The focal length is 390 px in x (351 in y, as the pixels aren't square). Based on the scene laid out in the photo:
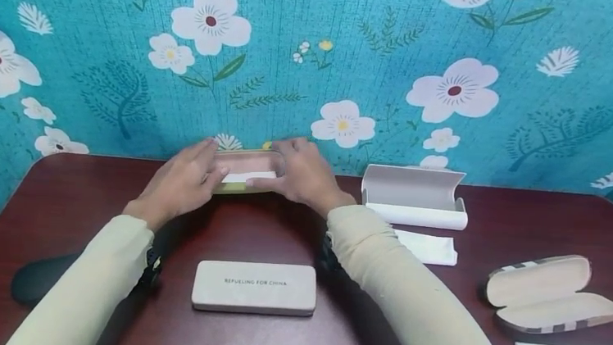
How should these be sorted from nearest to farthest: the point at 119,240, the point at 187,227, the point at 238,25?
the point at 119,240 → the point at 238,25 → the point at 187,227

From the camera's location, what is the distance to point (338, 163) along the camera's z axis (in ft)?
2.168

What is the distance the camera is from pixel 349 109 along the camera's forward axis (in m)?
0.569

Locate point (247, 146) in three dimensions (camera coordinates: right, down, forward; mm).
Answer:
(-97, -48, 637)

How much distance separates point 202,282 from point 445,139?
0.426 metres

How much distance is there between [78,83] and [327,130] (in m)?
0.370

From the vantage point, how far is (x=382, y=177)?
65.5 cm

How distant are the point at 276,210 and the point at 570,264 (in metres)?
0.421

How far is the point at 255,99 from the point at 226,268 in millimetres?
264

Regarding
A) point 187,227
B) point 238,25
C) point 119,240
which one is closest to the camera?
point 119,240

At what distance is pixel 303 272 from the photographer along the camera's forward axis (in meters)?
0.512

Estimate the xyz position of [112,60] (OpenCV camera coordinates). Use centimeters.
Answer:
(-25.4, -16.3, 49.3)

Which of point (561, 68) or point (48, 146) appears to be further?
point (48, 146)

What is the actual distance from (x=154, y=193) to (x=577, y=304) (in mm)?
572

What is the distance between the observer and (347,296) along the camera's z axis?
542mm

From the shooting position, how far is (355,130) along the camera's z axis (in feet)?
1.969

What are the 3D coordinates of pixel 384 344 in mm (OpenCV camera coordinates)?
(99, 246, 500)

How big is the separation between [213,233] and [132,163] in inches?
10.17

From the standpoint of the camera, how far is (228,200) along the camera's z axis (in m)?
0.609

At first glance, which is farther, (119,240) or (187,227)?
(187,227)

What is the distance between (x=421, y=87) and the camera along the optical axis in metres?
0.534

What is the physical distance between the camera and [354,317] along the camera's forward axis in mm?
522
